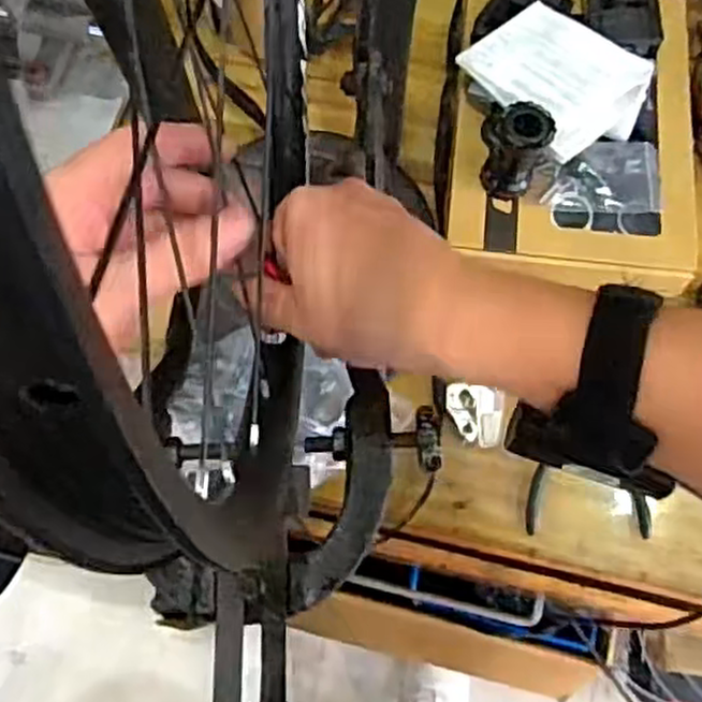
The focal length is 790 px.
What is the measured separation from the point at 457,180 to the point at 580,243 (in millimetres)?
125

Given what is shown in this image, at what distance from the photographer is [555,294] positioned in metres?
0.288

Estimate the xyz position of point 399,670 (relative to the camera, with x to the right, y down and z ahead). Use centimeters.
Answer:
(8.9, 53.7, 141.5)

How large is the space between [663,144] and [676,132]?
0.060 feet

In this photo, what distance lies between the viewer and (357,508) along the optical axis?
1.118ft

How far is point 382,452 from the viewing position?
0.345 metres

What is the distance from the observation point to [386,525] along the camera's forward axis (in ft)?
2.318

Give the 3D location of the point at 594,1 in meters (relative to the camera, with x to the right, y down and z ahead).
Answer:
(0.243, -0.349, 0.740)

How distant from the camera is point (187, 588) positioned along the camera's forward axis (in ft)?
1.086

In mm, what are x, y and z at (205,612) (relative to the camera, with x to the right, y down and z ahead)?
(-57, 103, 332)

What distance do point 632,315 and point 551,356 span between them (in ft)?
0.104

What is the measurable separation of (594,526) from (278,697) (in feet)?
1.410

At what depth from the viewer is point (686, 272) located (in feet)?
2.267

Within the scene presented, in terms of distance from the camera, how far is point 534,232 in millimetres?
695

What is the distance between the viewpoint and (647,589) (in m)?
0.665

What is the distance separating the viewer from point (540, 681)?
1.026 metres
